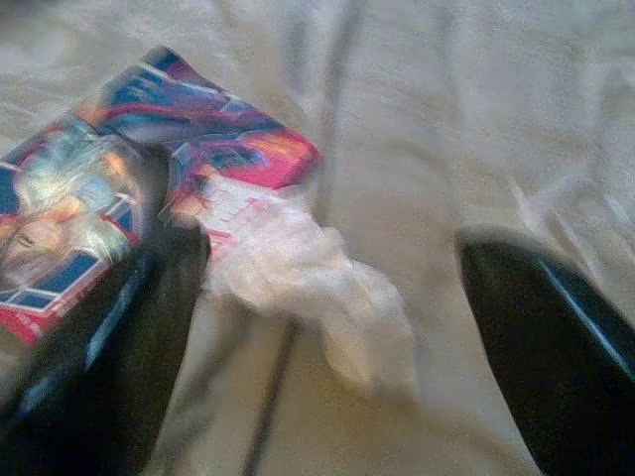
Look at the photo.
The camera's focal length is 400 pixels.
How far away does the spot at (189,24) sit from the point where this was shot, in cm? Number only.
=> 34
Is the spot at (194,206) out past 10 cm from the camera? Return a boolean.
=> true
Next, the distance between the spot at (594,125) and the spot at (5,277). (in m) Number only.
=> 0.46
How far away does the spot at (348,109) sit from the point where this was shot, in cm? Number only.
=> 32
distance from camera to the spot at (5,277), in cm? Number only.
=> 21
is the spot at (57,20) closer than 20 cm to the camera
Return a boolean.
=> false
